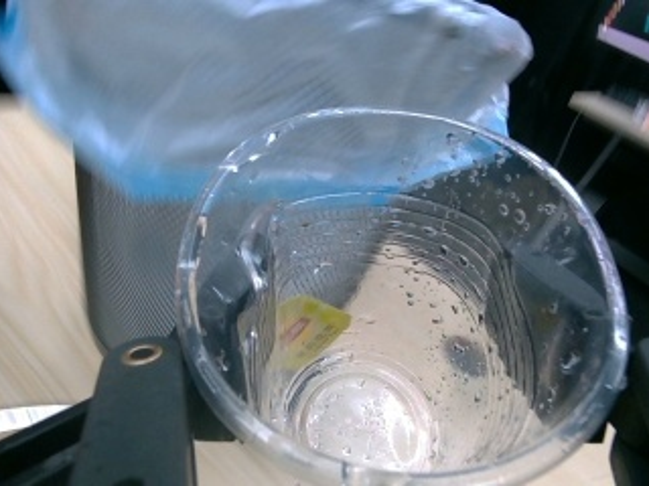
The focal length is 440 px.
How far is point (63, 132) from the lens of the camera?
0.561 ft

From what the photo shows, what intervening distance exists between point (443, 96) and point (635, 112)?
4.773 feet

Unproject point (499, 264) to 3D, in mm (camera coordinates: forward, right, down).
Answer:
(126, 51, 6)

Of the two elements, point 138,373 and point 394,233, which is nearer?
point 138,373

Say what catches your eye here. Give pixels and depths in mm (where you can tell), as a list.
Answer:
- small yellow tag (309, 329)
- bin (120, 264): 247 mm
- cup (398, 304)
- bag (246, 69): 144 mm

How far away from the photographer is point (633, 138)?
122.9 cm

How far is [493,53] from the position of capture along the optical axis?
172mm

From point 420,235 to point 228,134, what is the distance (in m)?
0.08

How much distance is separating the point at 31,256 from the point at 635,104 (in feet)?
5.16

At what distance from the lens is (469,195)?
129 mm

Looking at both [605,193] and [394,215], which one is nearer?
[394,215]

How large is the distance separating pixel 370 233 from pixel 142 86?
9.5 cm

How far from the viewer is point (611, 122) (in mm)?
1256

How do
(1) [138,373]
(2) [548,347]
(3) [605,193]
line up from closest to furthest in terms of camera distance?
1. (1) [138,373]
2. (2) [548,347]
3. (3) [605,193]

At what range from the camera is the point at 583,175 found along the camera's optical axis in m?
1.73

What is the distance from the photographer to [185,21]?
13.5 centimetres

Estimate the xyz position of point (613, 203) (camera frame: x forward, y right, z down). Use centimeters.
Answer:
(77.5, 52.5, -7.2)

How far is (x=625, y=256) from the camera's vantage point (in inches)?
31.18
